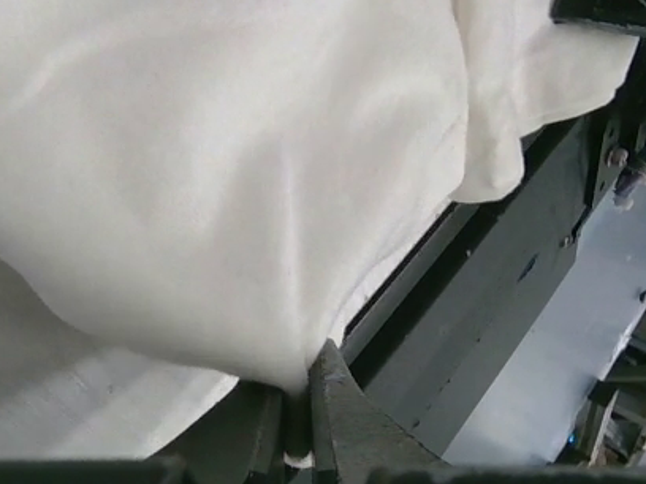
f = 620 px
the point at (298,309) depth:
0.135 m
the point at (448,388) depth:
0.309 m
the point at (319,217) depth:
0.147 m
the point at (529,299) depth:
0.360 m
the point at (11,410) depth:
0.117 m
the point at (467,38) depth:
0.176 m
